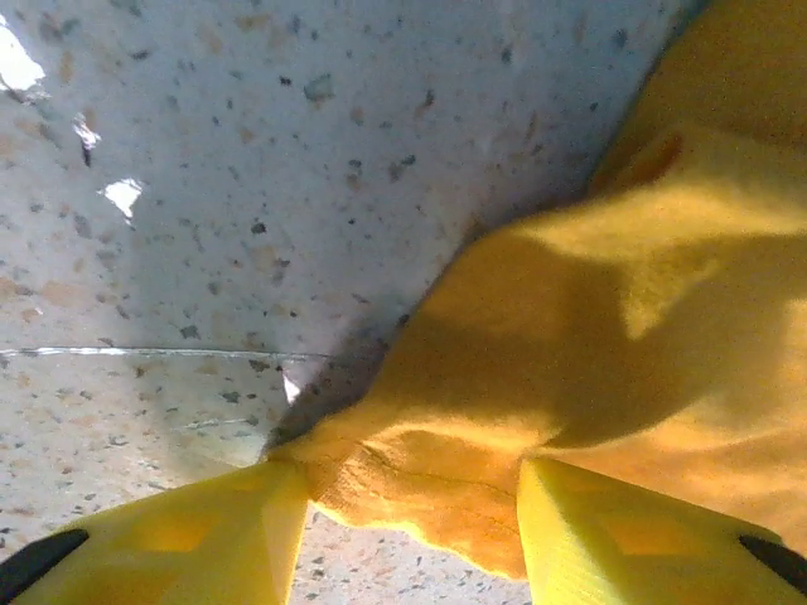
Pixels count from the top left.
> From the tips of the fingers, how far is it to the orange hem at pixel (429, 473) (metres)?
0.004 metres
